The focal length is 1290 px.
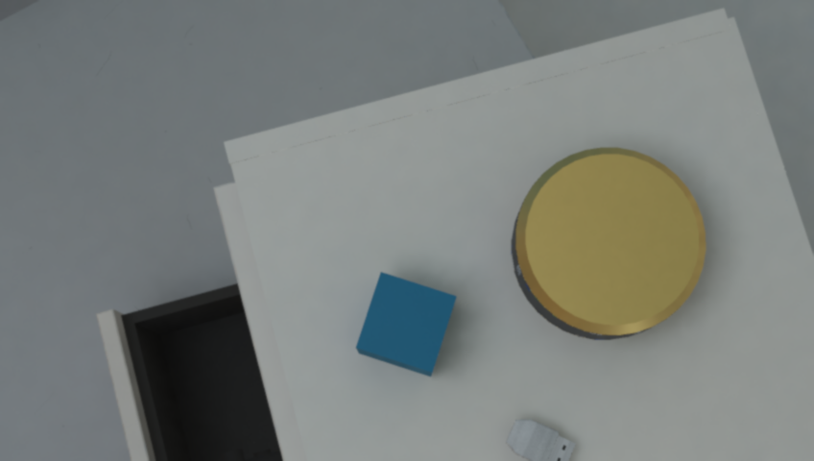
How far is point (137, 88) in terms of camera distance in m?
1.052

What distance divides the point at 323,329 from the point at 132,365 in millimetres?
344

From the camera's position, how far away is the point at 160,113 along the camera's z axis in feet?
3.440

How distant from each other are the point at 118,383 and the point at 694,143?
1.477 feet

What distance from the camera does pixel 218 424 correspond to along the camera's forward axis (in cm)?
99.3

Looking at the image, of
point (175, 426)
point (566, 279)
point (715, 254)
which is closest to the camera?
point (566, 279)

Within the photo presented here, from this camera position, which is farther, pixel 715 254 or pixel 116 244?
pixel 116 244

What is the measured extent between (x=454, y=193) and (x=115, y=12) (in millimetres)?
548

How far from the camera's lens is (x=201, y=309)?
93.3 centimetres

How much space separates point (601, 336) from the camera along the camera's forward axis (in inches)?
22.71

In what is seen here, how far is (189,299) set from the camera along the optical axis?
91.2cm

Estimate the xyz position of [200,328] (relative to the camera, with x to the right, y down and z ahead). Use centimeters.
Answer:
(-16.1, 7.7, 100.5)

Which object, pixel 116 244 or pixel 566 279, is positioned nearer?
pixel 566 279

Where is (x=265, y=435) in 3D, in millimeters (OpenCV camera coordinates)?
(-109, 158, 991)

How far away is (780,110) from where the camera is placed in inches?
65.95

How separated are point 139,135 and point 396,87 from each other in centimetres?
21.2

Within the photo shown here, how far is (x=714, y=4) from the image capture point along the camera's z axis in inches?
66.91
